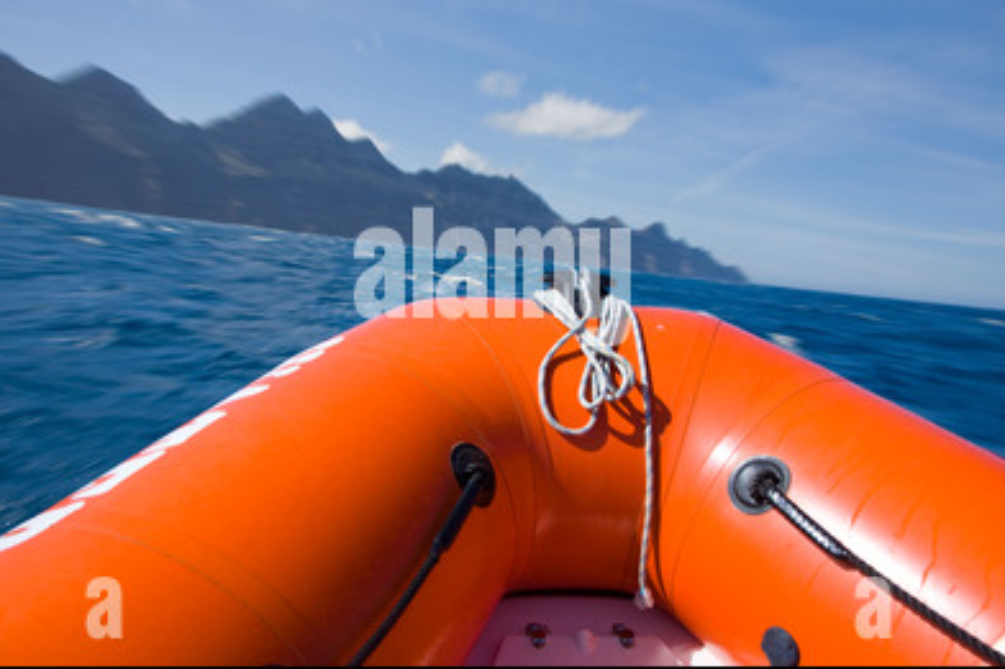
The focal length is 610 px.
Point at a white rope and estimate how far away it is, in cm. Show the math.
Location: (606, 385)
Endpoints: (575, 270), (652, 606)
Apparent size = √((652 - 575)² + (606 - 270)²) = 345 px
True size ≈ 46.1 cm
Depth = focal length × true size / apparent size = 610 × 46.1 / 345 = 81.5 cm
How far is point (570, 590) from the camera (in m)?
0.892
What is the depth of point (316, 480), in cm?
62.5
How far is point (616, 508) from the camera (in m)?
0.818
